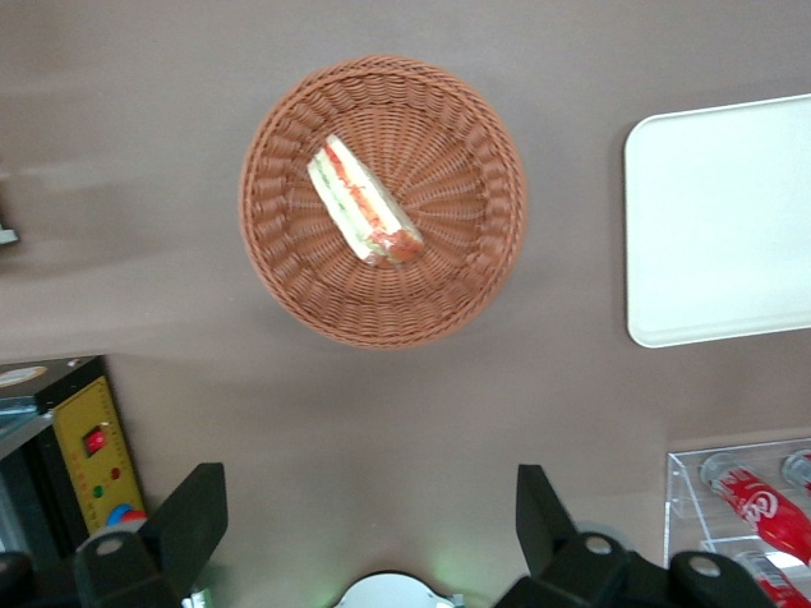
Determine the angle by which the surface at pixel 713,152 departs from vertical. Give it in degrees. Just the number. 89
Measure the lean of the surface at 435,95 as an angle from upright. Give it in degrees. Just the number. 24
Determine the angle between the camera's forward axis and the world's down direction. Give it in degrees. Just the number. 15
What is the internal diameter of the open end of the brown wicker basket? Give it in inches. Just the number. 10.8
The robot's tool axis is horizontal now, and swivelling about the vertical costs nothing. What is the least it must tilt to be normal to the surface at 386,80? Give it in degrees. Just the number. 25
